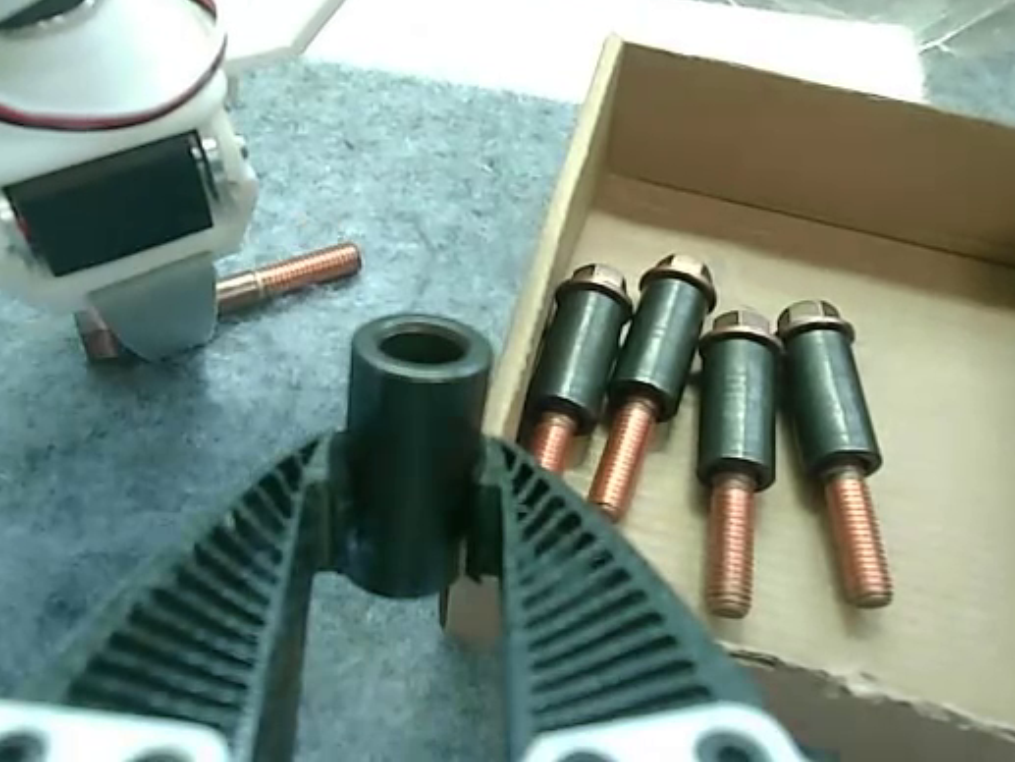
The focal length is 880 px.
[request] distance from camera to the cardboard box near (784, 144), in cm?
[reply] 25.2 cm
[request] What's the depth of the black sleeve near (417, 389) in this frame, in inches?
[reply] 4.5 in
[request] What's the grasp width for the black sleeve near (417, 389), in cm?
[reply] 1.8 cm
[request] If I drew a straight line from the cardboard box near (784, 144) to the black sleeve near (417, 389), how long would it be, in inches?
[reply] 7.0 in
